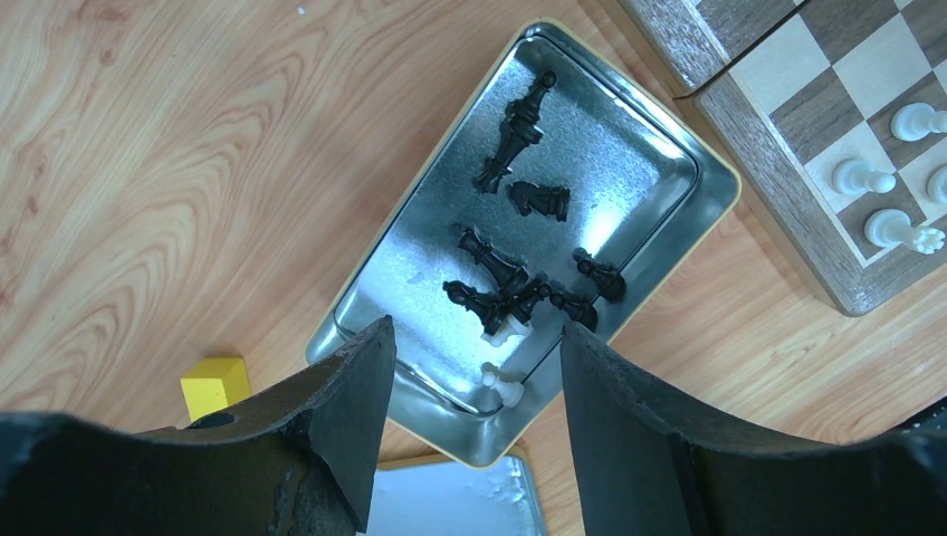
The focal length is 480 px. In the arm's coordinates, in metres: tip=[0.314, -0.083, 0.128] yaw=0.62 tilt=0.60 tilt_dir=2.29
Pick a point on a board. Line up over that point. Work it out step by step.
Board: pixel (800, 106)
Where the gripper would land: (492, 247)
Offset right in the image ≈ 0.134 m
Offset up in the image ≈ 0.071 m
Image right, in the arm's axes = (cos(yaw), sin(yaw)) = (cos(0.62), sin(0.62)) = (0.814, 0.581)
Image up, in the arm's axes = (-sin(yaw), cos(yaw)) = (-0.581, 0.814)
Move = offset right × image right + offset up × image up = 0.134 × (0.814, 0.581) + 0.071 × (-0.581, 0.814) = (0.068, 0.136) m
Target = tip + move = (0.314, -0.083) + (0.068, 0.136) = (0.382, 0.053) m
Length of the move = √(0.068² + 0.136²) = 0.152 m
Lined up to begin with (within 0.02 m)? 0.152 ≥ 0.02, so no
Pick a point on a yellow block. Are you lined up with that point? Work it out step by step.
Yellow block: pixel (214, 382)
Where the gripper would land: (492, 247)
Offset right in the image ≈ -0.153 m
Offset up in the image ≈ -0.078 m
Image right, in the arm's axes = (cos(yaw), sin(yaw)) = (cos(0.62), sin(0.62)) = (0.814, 0.581)
Image up, in the arm's axes = (-sin(yaw), cos(yaw)) = (-0.581, 0.814)
Move = offset right × image right + offset up × image up = -0.153 × (0.814, 0.581) + (-0.078) × (-0.581, 0.814) = (-0.079, -0.152) m
Target = tip + move = (0.314, -0.083) + (-0.079, -0.152) = (0.235, -0.235) m
Length of the move = √((-0.079)² + (-0.152)²) = 0.171 m
Lined up (within 0.02 m)? 0.171 ≥ 0.02, so no
